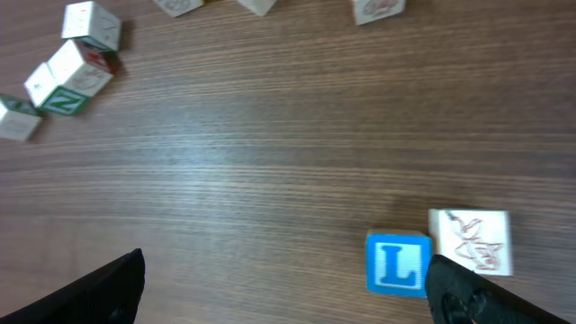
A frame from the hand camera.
the green-faced cube located at (21,118) L/R: Left
fingertips to the green-faced cube located at (21,118) along approach axis: 187 millimetres
